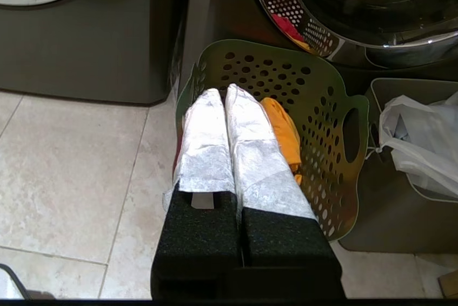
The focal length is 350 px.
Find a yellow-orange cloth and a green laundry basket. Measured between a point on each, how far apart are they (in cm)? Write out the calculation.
Yellow-orange cloth: at (288, 139), depth ~ 73.1 cm
Green laundry basket: at (288, 75), depth ~ 72.4 cm
Difference across the image ~ 13.2 cm
Depth difference = 73.1 - 72.4 = 0.7 cm
Distance = sqrt(difference across the image**2 + depth difference**2) = sqrt(13.2**2 + 0.7**2) = 13.2 cm
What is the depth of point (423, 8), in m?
0.610
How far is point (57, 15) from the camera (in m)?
0.708
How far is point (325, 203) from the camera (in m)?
0.603
